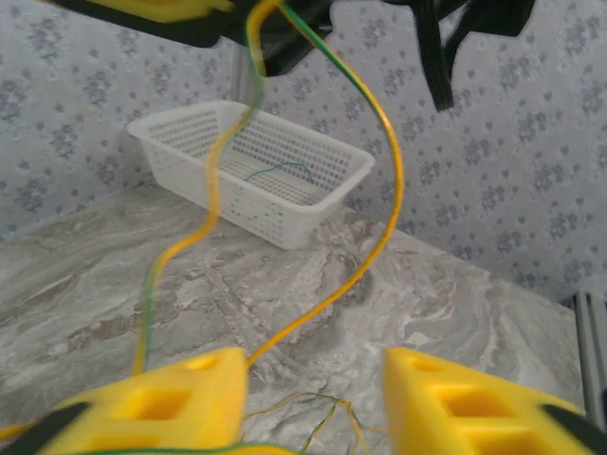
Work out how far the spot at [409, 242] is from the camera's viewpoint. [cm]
I'd estimate 65.3 centimeters.

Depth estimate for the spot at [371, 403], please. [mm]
It's about 387 millimeters away.

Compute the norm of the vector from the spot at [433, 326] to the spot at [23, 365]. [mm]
~462 millimeters

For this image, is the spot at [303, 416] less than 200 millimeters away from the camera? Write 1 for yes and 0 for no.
0

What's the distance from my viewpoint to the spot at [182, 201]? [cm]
About 62.1 centimeters from the camera.

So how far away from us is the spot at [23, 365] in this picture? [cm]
It's about 34.8 centimeters away.

